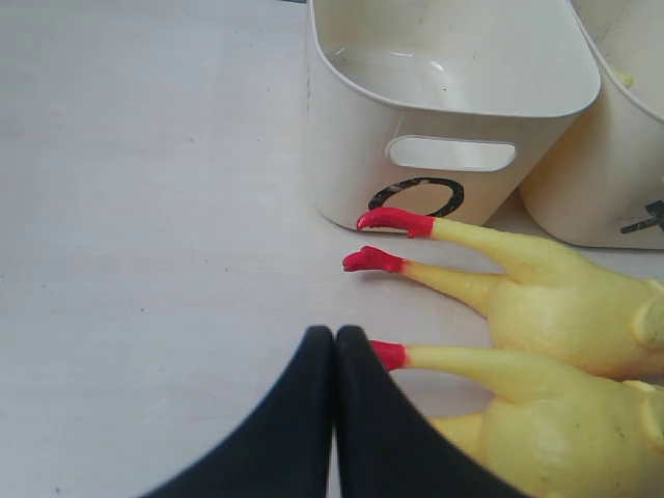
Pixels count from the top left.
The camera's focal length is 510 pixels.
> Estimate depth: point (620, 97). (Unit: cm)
31.2 cm.
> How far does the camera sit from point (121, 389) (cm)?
30.7 cm.
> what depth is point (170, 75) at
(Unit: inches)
18.3 in.
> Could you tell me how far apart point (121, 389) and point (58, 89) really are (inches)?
10.5 in.
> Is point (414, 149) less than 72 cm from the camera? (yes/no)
Yes.
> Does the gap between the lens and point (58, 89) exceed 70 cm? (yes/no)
No.
